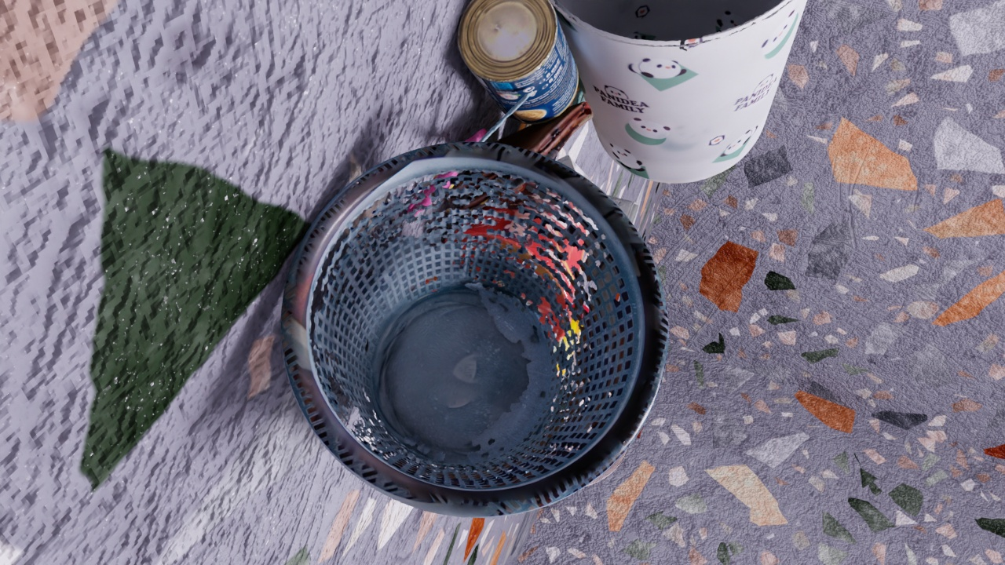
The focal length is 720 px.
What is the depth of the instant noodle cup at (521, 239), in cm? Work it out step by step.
Opposite edges: (452, 203), (589, 312)
Real size across the view ≈ 15.9 cm
Apparent size = √((589 - 452)² + (312 - 203)²) = 175 px
Depth = focal length · real size / apparent size = 720 · 15.9 / 175 = 65.4 cm
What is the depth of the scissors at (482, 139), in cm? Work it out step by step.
Opposite edges: (532, 89), (424, 204)
Real size across the view ≈ 12.1 cm
Apparent size = √((532 - 424)² + (204 - 89)²) = 158 px
Depth = focal length · real size / apparent size = 720 · 12.1 / 158 = 55.1 cm
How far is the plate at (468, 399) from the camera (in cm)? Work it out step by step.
Opposite edges: (384, 387), (554, 387)
Real size across the view ≈ 18.8 cm
Apparent size = 554 - 384 = 170 px
Depth = focal length · real size / apparent size = 720 · 18.8 / 170 = 79.6 cm
